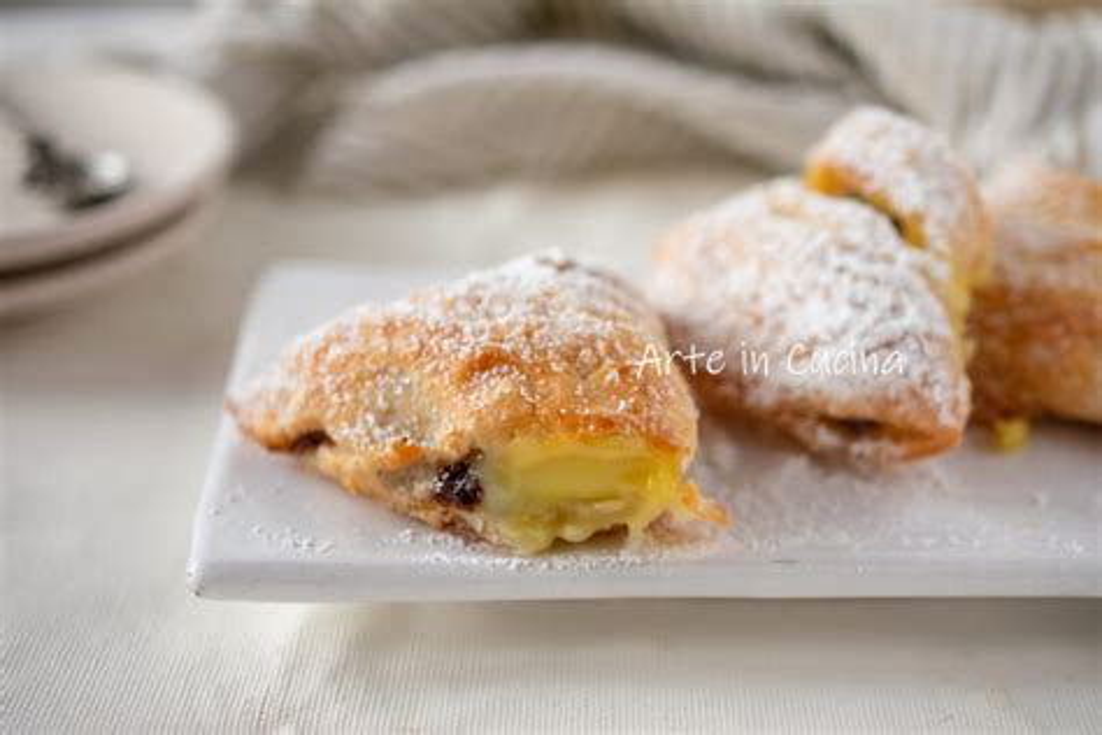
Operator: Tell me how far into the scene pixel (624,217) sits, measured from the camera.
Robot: It's 682 mm away.
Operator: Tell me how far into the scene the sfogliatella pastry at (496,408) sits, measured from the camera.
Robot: 443 mm from the camera.
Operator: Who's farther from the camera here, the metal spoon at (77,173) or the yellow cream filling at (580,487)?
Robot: The farther one is the metal spoon.
